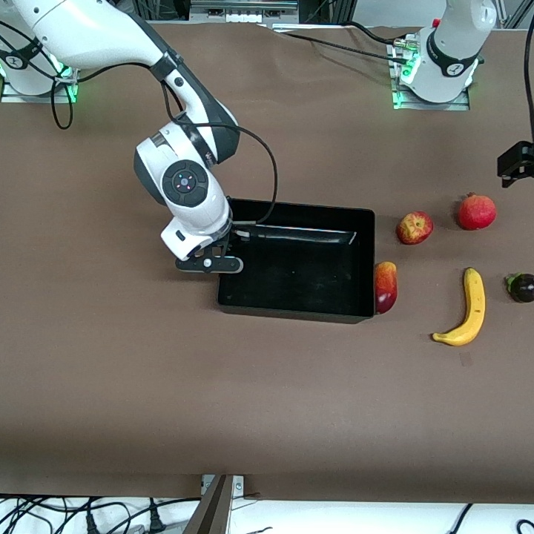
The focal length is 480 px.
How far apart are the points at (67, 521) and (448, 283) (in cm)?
94.1
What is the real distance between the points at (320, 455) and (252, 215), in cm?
53.8
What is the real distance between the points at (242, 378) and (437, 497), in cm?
44.7
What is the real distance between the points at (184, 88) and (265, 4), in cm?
171.0
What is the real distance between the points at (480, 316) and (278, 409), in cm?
47.4
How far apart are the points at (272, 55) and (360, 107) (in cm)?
26.7
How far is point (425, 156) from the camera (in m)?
1.206
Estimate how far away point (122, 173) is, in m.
1.192
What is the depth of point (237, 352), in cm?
105.1
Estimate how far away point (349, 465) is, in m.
0.976
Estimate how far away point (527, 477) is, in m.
0.970
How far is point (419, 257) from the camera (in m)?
1.119
